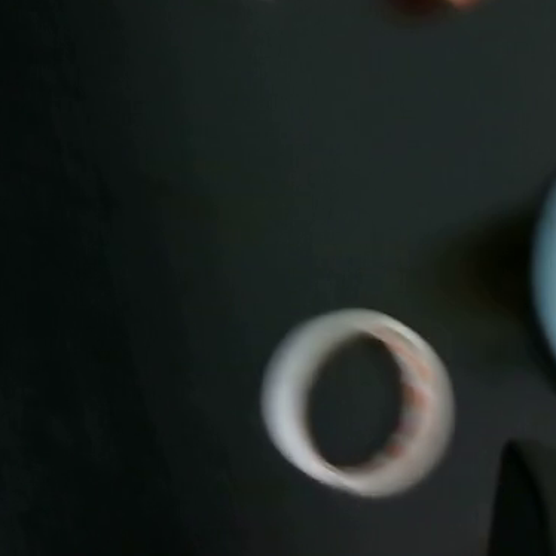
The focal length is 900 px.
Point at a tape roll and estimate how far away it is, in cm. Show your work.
Pixel: (403, 463)
Endpoints: (316, 479), (401, 325)
Apparent size = √((401 − 316)² + (479 − 325)²) = 176 px
Real size ≈ 10.1 cm
Distance = focal length × real size ÷ apparent size = 900 × 10.1 ÷ 176 = 51.6 cm
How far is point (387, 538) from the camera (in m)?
0.50
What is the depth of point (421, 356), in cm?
51.3
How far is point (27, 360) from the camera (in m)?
0.44
